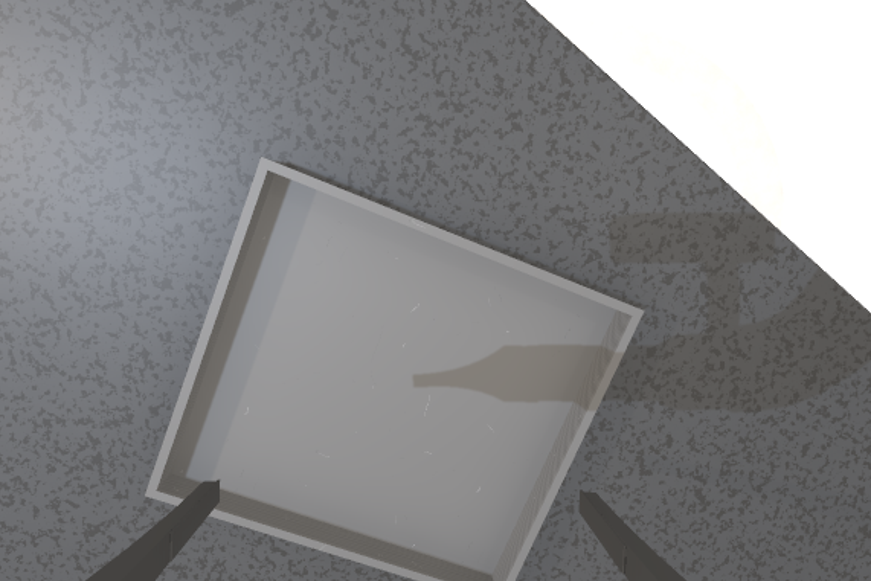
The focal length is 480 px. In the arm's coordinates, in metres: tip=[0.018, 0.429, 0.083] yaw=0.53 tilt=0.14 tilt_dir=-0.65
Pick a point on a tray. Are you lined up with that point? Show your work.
Tray: pixel (388, 388)
Spot straight below the gripper: (391, 360)
Offset right in the picture ≈ -0.002 m
Offset up in the picture ≈ -0.016 m
Picture right, in the arm's axes = (cos(yaw), sin(yaw)) = (cos(0.53), sin(0.53)) = (0.863, 0.506)
Picture up, in the arm's axes = (-sin(yaw), cos(yaw)) = (-0.506, 0.863)
Move = offset right × picture right + offset up × picture up = -0.002 × (0.863, 0.506) + (-0.016) × (-0.506, 0.863) = (0.006, -0.015) m
Target = tip + move = (0.018, 0.429) + (0.006, -0.015) = (0.024, 0.414) m
Length of the move = √(0.006² + (-0.015)²) = 0.016 m
Lined up (within 0.02 m)? 0.016 < 0.02, so yes
